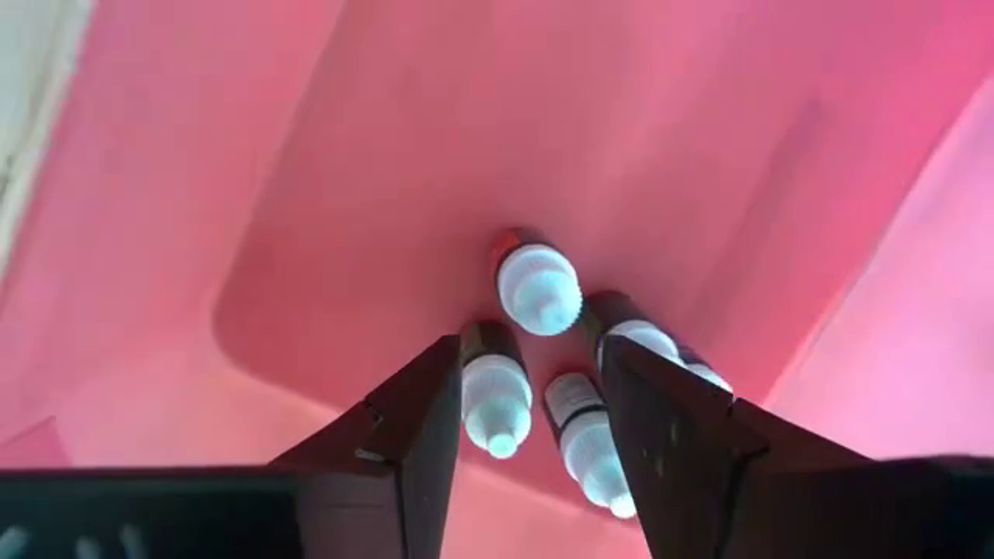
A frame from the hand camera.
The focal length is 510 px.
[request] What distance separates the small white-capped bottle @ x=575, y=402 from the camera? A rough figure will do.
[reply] The camera is 14 centimetres from the small white-capped bottle @ x=575, y=402.
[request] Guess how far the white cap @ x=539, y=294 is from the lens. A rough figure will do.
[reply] It's about 10 centimetres away.
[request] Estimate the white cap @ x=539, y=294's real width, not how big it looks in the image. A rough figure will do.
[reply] I'd say 2 centimetres.
